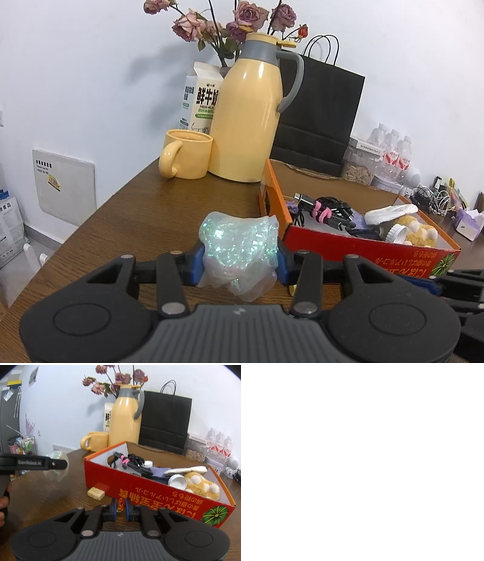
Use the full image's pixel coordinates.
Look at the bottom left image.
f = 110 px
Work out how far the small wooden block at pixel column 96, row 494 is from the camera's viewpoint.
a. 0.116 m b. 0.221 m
b.
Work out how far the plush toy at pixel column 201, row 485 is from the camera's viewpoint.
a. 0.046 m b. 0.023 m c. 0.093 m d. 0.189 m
d.
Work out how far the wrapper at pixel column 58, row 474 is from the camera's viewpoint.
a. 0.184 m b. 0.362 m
a.
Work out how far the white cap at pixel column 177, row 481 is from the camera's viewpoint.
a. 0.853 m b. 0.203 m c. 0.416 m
b.
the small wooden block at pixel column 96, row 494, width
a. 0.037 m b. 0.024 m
b.
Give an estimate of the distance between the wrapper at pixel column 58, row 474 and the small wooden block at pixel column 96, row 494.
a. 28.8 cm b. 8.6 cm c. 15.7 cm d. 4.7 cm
b.
